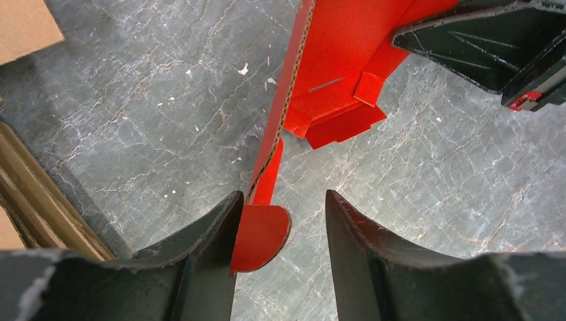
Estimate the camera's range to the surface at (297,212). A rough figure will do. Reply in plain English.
From the viewpoint of this photo, the surface at (297,212) is 251 mm away.

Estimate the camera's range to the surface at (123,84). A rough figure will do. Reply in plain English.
From the viewpoint of this photo, the surface at (123,84) is 236 mm away.

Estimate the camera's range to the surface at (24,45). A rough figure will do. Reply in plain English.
From the viewpoint of this photo, the surface at (24,45) is 169 mm away.

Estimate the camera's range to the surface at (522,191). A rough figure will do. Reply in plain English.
From the viewpoint of this photo, the surface at (522,191) is 276 mm away.

